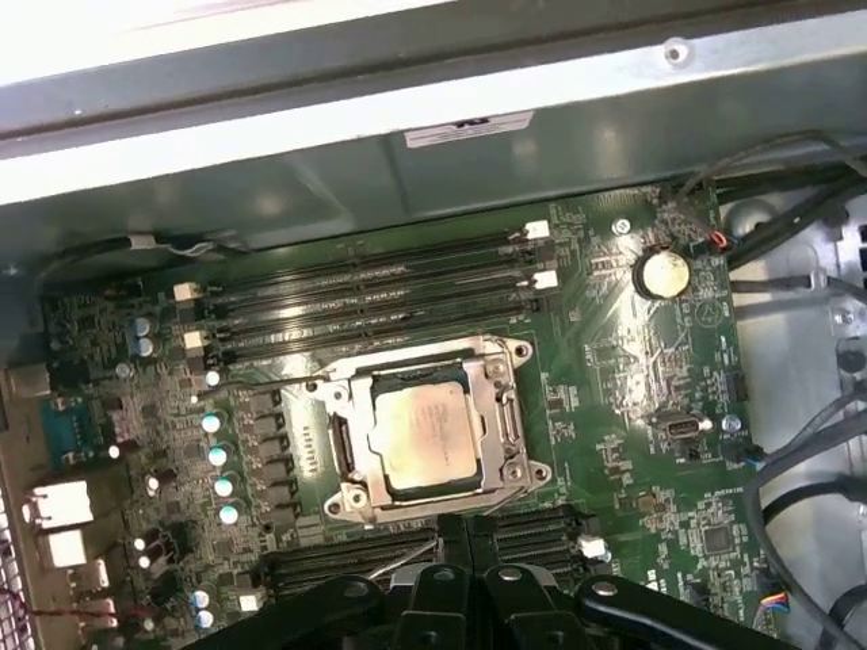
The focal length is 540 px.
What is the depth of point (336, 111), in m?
0.09
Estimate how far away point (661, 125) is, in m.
0.15
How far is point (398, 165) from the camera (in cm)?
14.8
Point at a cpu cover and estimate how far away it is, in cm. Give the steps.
Position in the image: (511, 406)
Endpoints: (332, 444), (519, 415)
Size in pixels = √((519 - 332)² + (444 - 415)²) = 189 px
Physical size ≈ 8.2 cm
Depth = focal length · physical size / size in pixels = 540 · 8.2 / 189 = 23.4 cm
